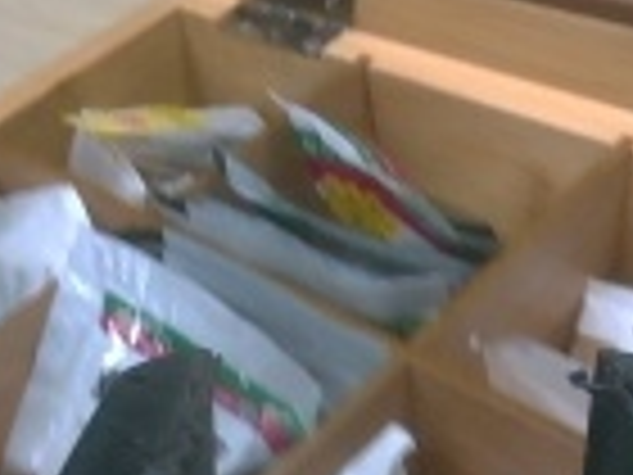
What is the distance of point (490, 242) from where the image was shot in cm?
18.2

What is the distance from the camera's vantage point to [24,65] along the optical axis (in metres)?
0.433

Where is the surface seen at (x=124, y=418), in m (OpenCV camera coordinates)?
(-0.017, 0.016, 0.086)

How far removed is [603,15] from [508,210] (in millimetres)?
46

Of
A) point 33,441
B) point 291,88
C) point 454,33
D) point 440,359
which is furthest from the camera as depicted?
point 291,88

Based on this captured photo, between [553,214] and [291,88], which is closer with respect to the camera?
[553,214]

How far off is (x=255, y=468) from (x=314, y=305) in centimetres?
3.4

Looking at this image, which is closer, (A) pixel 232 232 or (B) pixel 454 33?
(A) pixel 232 232

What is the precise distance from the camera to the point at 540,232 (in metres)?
0.183

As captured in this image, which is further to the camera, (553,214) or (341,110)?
(341,110)

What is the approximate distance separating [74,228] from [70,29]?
0.264m

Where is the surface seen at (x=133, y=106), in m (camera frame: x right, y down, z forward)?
(-0.050, -0.036, 0.277)

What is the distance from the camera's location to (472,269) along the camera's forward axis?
182mm

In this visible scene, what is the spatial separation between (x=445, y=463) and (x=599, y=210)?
0.061m

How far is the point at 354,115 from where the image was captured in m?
0.242

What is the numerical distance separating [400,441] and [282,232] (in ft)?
0.186

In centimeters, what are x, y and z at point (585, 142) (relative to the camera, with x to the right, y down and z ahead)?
(5.5, -1.9, 20.5)

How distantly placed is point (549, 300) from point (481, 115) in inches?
1.91

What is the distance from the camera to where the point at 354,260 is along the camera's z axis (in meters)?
0.184

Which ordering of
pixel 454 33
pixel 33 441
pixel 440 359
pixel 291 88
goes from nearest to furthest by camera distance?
pixel 440 359 < pixel 33 441 < pixel 454 33 < pixel 291 88

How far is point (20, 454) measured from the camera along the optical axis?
7.64 inches

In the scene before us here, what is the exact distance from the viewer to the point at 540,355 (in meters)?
0.157

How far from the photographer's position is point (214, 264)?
0.630ft
